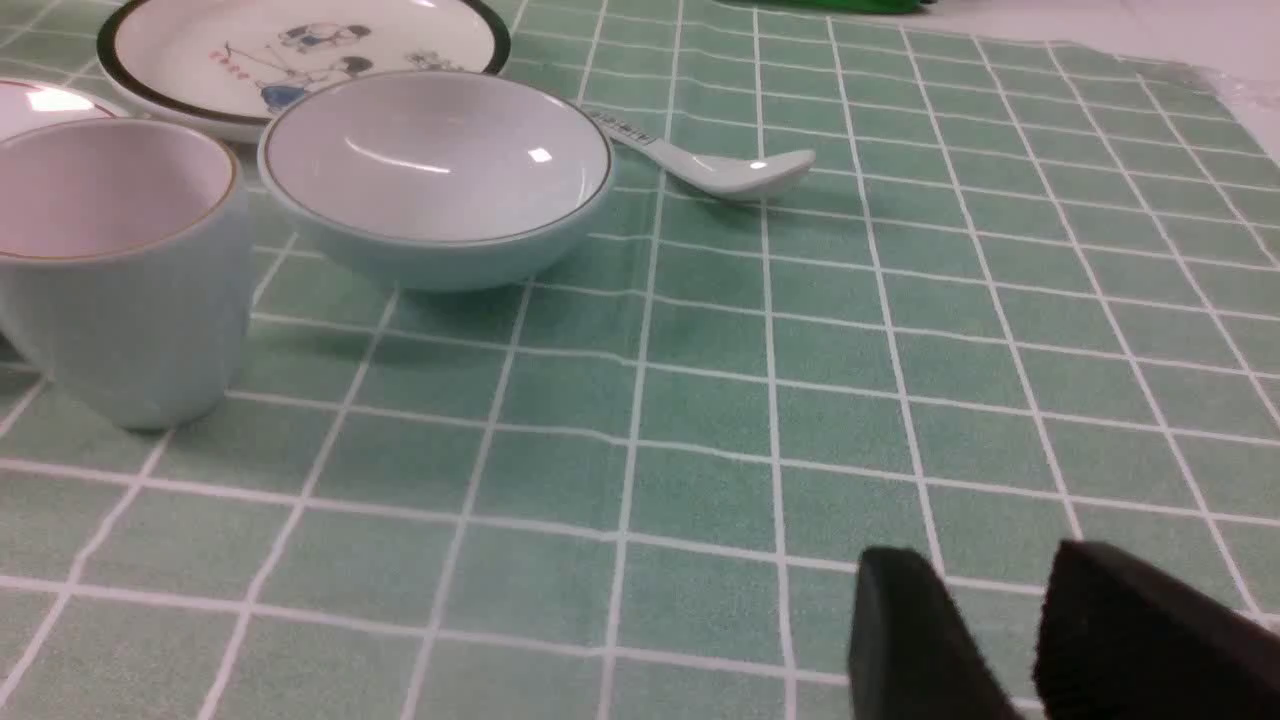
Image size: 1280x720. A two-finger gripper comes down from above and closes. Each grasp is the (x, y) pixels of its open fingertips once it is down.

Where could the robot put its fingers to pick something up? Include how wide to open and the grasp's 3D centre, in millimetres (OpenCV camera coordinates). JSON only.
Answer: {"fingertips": [[220, 210], [385, 210]], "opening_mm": 60, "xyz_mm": [-138, -65, 354]}

